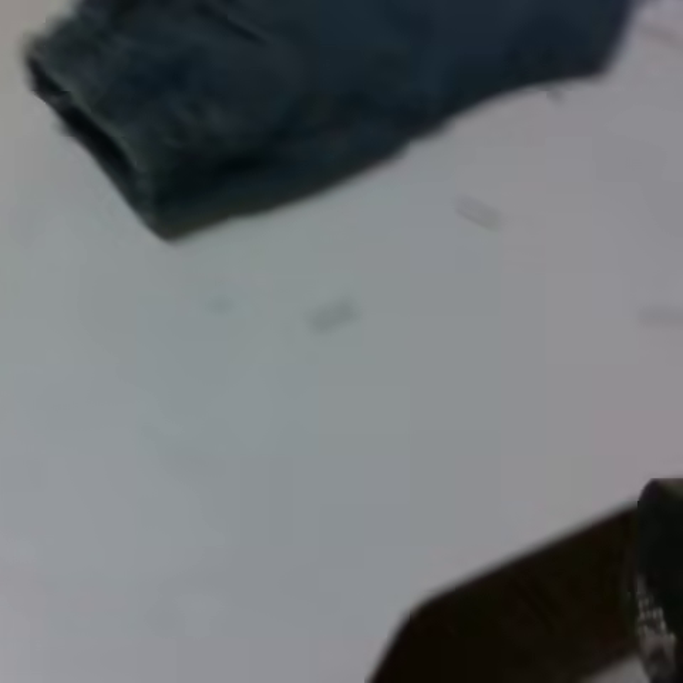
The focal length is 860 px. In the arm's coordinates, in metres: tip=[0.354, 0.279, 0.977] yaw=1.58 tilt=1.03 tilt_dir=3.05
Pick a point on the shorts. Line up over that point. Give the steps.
Shorts: pixel (299, 86)
Spot straight below the gripper: below the picture
Gap right in the picture: about 0.060 m
Gap up in the picture: about 0.321 m
Picture right, in the arm's axes = (cos(yaw), sin(yaw)) = (cos(1.58), sin(1.58)) = (-0.009, 1.000)
Picture up, in the arm's axes = (-sin(yaw), cos(yaw)) = (-1.000, -0.009)
Move = gap right * picture right + gap up * picture up = 0.060 * (-0.009, 1.000) + 0.321 * (-1.000, -0.009) = (-0.322, 0.057) m
Goal = tip + move = (0.354, 0.279) + (-0.322, 0.057) = (0.032, 0.336) m
Distance to move = sqrt((-0.322)^2 + 0.057^2) = 0.327 m
Lined up before the move (within 0.02 m)? 0.327 >= 0.02, so no
